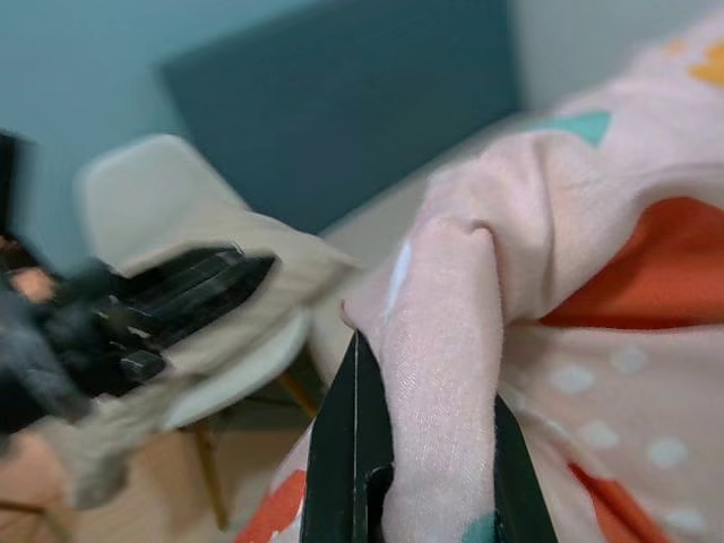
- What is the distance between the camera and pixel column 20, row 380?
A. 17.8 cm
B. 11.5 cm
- A
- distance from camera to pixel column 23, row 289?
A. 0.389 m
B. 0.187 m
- B
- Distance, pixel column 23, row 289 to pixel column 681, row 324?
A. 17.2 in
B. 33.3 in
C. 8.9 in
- C
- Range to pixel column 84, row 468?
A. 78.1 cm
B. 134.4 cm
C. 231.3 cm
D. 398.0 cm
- A
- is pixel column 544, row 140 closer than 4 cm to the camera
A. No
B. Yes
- A
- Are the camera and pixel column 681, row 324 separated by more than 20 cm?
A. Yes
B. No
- B
